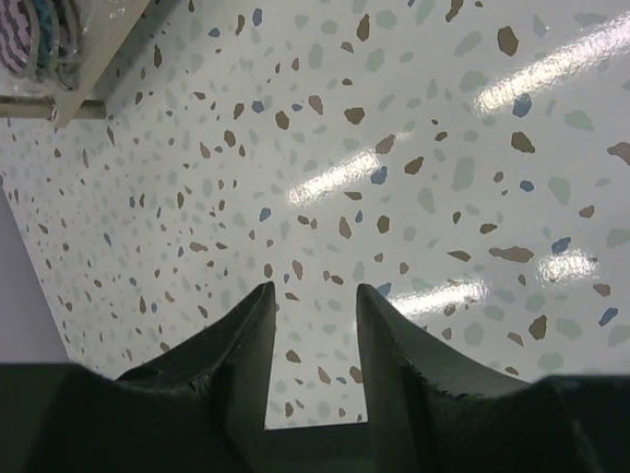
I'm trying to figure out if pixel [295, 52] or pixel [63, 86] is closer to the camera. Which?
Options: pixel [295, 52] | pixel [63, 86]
pixel [295, 52]

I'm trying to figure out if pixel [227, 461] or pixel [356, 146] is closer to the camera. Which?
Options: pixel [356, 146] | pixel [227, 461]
pixel [227, 461]

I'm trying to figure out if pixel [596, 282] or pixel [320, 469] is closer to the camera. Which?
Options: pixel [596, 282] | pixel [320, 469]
pixel [596, 282]

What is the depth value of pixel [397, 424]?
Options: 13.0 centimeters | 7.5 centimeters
7.5 centimeters

